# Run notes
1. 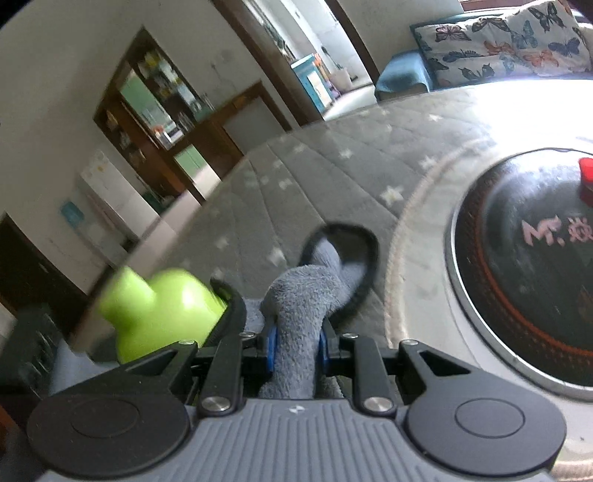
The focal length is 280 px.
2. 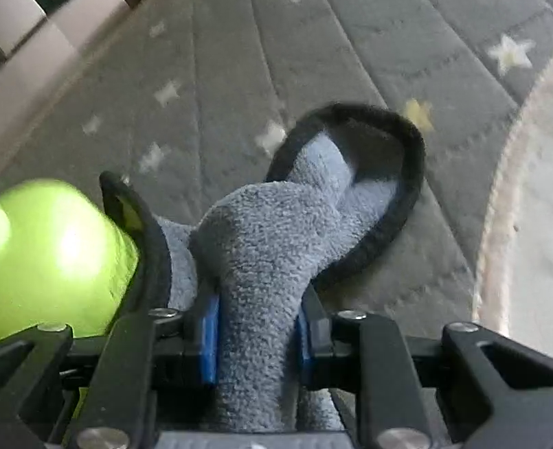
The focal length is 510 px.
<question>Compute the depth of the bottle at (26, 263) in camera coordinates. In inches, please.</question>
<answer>around 4.8 inches</answer>
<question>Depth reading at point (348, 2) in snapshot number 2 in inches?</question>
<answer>around 12.2 inches</answer>
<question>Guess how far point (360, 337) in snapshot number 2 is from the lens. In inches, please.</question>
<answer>around 3.6 inches</answer>
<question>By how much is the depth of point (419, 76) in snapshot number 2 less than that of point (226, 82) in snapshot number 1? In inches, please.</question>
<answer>70.4 inches</answer>
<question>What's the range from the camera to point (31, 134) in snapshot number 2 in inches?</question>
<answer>around 17.0 inches</answer>
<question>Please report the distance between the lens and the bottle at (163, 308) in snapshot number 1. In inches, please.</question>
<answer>around 5.2 inches</answer>
